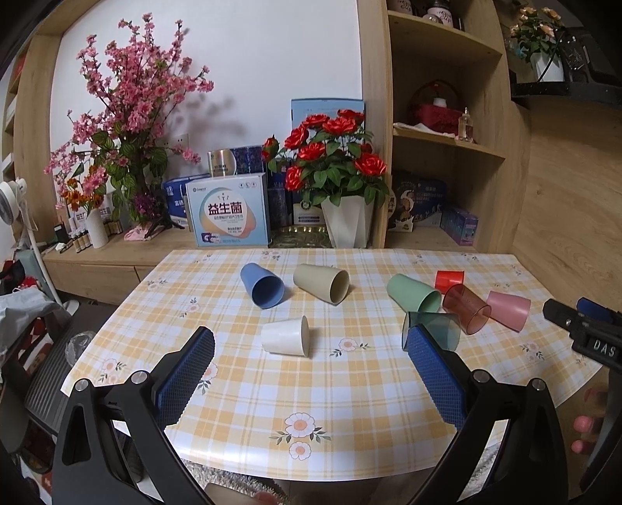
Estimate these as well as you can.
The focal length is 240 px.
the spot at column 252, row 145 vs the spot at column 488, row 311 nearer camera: the spot at column 488, row 311
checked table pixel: column 311, row 392
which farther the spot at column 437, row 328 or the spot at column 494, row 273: the spot at column 494, row 273
